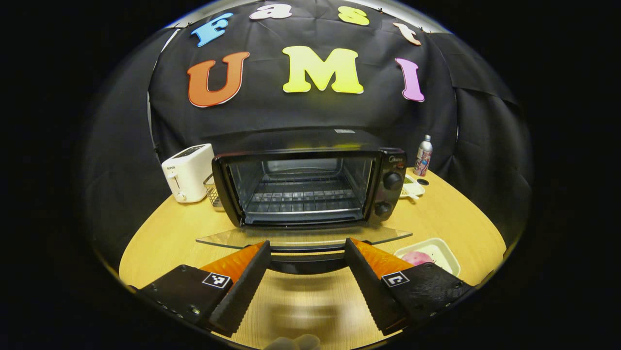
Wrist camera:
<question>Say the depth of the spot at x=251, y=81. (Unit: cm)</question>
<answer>roughly 45.1cm</answer>
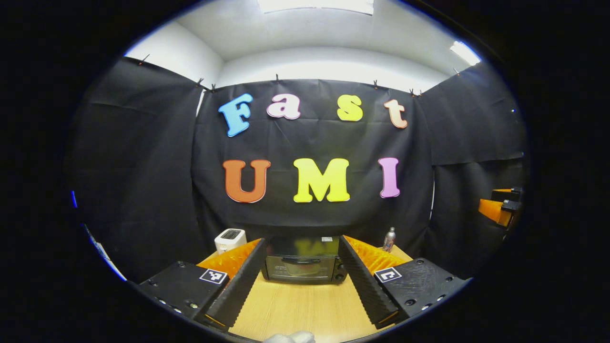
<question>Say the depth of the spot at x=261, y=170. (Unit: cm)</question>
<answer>roughly 85.5cm</answer>
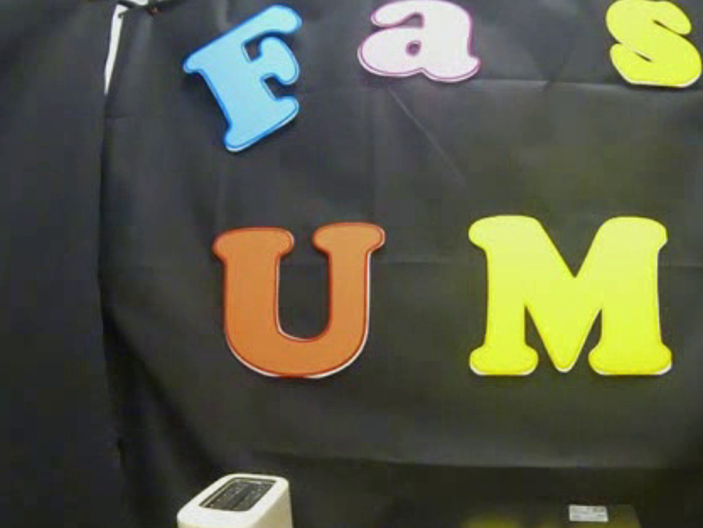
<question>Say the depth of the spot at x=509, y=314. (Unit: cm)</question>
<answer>roughly 80.1cm</answer>
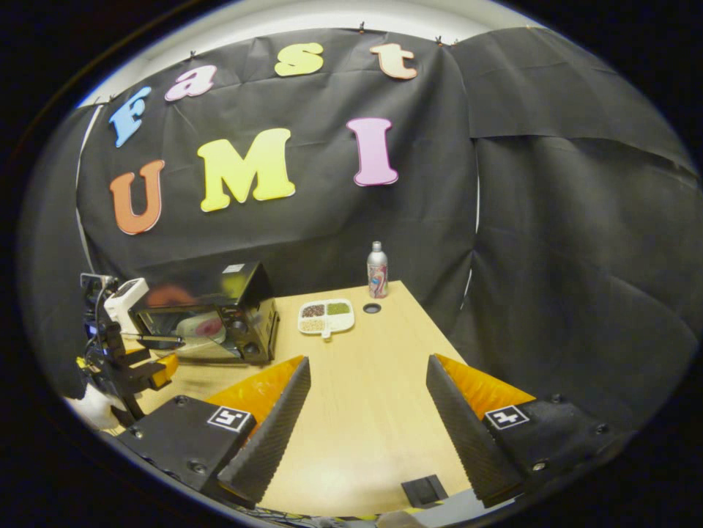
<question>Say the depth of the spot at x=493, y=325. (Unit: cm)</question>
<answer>roughly 76.9cm</answer>
